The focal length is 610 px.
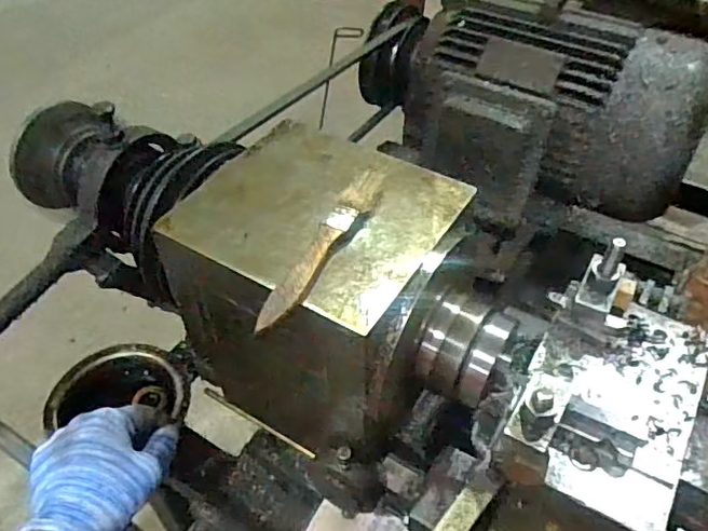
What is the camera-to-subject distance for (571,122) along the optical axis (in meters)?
0.600

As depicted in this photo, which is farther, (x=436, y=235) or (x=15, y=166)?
(x=15, y=166)

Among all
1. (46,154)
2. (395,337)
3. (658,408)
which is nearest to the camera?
(395,337)

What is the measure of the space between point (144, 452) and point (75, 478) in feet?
0.155

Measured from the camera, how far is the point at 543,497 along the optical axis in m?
0.418

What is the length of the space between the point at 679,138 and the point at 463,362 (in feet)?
1.119

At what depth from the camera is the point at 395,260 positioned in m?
0.390

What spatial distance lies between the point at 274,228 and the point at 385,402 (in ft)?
0.460

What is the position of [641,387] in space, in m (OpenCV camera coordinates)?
(0.206, 0.088, 0.436)

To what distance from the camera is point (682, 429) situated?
412mm

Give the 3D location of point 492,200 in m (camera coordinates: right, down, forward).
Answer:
(0.141, -0.066, 0.616)

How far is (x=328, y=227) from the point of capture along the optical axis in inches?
15.58

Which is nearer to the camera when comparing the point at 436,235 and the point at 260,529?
the point at 436,235

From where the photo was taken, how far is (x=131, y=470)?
418mm

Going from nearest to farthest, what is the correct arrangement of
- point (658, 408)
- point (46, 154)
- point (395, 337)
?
point (395, 337)
point (658, 408)
point (46, 154)

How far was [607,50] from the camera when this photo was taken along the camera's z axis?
599mm

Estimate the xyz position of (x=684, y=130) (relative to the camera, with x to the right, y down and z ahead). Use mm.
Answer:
(309, -127, 568)

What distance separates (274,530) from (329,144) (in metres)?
0.369

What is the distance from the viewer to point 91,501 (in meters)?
0.396

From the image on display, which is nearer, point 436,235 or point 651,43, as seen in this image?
point 436,235

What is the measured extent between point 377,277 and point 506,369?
116 millimetres

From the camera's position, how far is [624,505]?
15.02 inches

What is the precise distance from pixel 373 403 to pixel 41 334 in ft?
4.815
